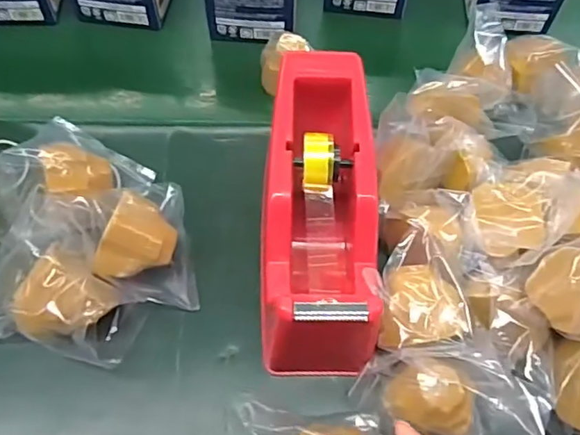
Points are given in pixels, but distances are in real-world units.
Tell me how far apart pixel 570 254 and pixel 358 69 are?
17.9 cm

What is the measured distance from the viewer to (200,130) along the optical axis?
1.473 ft

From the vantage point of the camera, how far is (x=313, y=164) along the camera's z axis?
333 millimetres

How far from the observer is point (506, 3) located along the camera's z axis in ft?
1.57

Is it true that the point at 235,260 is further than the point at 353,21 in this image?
No

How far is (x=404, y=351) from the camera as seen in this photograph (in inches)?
12.44

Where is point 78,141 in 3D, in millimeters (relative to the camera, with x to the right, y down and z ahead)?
(-163, -60, 421)

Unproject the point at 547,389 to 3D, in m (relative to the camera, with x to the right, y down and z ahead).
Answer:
(0.149, 0.098, 0.311)

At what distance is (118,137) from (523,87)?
1.112 feet

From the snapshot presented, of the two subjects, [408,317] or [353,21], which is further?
[353,21]

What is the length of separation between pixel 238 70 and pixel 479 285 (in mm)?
307

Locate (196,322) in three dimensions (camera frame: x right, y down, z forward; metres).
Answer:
(-0.062, 0.070, 0.372)

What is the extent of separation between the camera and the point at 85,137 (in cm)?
42.5

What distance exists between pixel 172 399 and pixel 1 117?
0.867ft

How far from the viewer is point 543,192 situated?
1.167 feet

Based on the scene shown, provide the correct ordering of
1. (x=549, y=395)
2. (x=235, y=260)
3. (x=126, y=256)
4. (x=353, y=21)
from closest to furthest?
(x=549, y=395) < (x=126, y=256) < (x=235, y=260) < (x=353, y=21)

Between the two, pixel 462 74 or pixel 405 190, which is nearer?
pixel 405 190

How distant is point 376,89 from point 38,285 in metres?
0.34

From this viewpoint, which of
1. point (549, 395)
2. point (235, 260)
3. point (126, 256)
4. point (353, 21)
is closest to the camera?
point (549, 395)

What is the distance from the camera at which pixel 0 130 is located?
43.3cm

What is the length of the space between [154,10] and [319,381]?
0.35 m

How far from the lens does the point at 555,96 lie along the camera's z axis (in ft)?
1.45

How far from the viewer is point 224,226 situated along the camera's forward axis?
413mm
